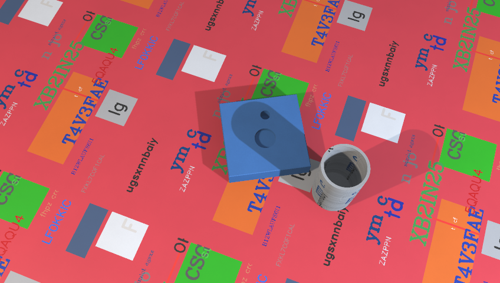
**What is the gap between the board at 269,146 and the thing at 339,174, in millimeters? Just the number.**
8

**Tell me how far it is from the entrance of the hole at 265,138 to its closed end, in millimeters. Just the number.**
4

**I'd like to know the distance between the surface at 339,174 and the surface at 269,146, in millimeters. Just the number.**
64

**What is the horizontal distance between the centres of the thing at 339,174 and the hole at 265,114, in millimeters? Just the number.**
85

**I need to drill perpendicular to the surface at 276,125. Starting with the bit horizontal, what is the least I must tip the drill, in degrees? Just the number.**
90

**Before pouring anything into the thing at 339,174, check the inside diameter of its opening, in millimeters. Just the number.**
32

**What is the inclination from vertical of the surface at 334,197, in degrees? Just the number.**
1

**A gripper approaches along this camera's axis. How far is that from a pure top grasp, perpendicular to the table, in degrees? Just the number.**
23

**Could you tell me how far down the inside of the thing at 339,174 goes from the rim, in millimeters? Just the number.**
57

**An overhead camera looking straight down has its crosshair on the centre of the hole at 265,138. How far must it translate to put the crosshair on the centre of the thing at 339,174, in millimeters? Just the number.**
70

